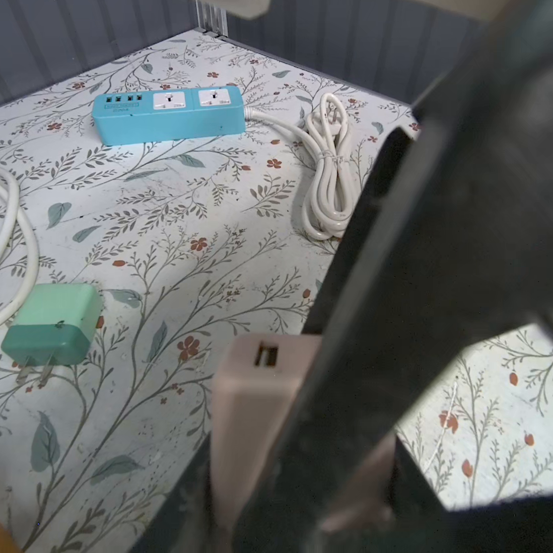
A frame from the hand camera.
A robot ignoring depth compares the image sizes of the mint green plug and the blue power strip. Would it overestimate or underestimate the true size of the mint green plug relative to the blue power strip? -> Overestimate.
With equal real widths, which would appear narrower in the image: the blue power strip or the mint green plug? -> The blue power strip.
